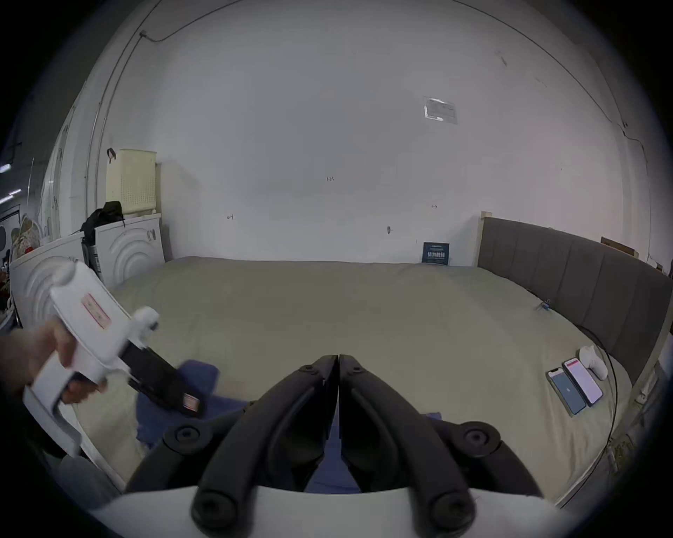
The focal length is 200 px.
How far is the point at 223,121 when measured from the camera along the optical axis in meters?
0.922

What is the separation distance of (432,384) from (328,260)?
93.1cm

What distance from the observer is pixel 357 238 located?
1.118 meters

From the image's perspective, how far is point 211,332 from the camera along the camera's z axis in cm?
43.1

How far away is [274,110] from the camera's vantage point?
0.906 meters

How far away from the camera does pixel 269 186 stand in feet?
3.455

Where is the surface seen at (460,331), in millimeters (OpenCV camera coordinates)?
(321, 160, 438)

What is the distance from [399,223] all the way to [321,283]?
608 mm

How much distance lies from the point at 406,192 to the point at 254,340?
1031 millimetres

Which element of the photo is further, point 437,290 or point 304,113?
point 304,113

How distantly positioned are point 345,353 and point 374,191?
2.971 feet

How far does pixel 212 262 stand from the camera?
1.062 m

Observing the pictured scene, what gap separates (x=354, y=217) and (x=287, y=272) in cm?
48.4

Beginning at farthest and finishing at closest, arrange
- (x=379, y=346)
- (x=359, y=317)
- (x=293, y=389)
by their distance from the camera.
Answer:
(x=359, y=317)
(x=379, y=346)
(x=293, y=389)

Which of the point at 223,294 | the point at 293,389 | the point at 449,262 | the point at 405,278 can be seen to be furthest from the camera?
the point at 449,262

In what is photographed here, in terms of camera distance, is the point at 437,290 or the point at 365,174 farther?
the point at 365,174

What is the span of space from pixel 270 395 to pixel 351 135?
1.193m

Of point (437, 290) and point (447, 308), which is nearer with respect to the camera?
point (447, 308)

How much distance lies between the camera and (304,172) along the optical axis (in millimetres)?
1023

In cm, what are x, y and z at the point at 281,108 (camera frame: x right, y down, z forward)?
(-32.9, -96.2, 90.1)

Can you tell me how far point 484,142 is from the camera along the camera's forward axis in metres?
0.867

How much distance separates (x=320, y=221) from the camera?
3.615 ft

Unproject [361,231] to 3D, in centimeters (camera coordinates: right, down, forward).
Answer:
(14.1, -21.4, 110.6)
